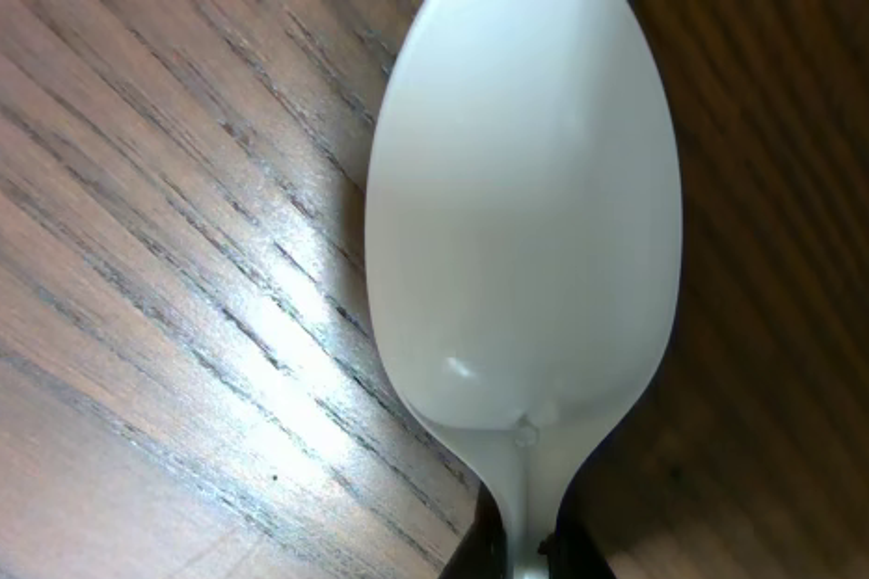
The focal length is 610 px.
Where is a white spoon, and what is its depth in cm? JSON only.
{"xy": [525, 187], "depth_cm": 6.9}
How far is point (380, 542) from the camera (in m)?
0.096
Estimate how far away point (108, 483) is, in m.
0.090
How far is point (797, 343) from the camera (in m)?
0.082
